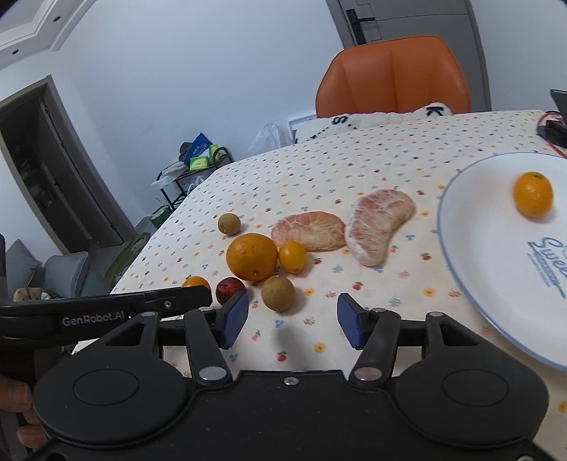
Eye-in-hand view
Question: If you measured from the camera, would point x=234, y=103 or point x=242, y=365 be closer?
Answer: point x=242, y=365

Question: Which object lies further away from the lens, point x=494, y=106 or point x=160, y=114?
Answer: point x=160, y=114

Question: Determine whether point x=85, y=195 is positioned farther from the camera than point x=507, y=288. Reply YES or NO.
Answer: YES

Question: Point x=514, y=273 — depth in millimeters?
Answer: 129 mm

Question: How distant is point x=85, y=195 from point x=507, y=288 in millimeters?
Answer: 3112 mm

